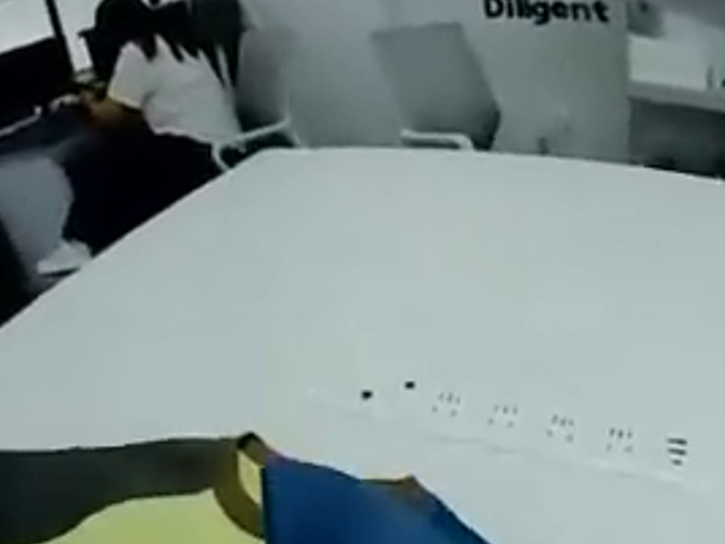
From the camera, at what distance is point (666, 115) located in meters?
1.747

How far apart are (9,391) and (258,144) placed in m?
1.542

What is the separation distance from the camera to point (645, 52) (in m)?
1.577

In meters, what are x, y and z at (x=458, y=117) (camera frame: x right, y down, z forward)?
(0.333, -0.531, 1.890)

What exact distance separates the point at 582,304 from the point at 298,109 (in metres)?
1.560

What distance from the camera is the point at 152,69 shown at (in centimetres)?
171.7

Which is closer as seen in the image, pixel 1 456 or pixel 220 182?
pixel 1 456

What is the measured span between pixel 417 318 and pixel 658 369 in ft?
0.696

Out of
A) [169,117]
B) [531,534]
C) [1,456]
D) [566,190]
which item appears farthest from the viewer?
[169,117]

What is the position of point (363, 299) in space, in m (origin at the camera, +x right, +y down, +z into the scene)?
(0.001, 0.026, 0.540)

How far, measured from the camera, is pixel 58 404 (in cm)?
44.6

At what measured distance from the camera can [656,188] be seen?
73.1 cm

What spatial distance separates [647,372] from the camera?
40.2 cm

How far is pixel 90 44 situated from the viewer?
3.470 meters

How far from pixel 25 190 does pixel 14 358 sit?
173.6 centimetres

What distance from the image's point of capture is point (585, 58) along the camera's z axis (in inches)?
86.02

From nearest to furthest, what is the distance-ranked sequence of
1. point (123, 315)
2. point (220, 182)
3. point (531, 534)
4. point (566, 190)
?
point (531, 534), point (123, 315), point (566, 190), point (220, 182)

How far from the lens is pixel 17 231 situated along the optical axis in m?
2.058

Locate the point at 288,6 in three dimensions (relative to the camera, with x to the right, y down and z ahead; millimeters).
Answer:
(-279, -1145, 2244)

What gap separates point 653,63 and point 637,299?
57.76 inches

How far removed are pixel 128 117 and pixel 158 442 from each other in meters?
1.704

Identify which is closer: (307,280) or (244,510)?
(244,510)

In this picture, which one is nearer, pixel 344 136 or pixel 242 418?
pixel 242 418
